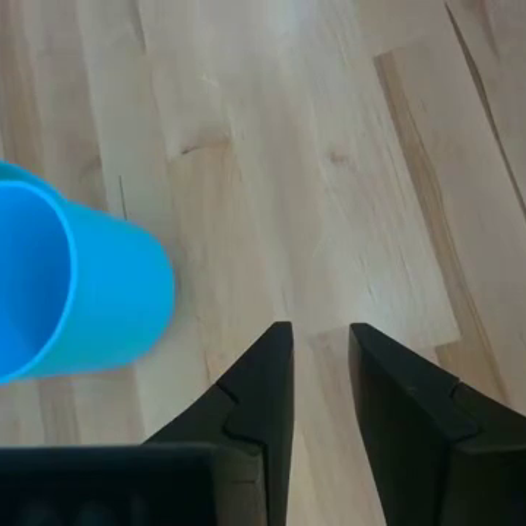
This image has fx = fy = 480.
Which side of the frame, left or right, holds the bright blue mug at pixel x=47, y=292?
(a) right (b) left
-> b
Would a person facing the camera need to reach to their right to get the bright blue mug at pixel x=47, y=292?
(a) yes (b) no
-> a
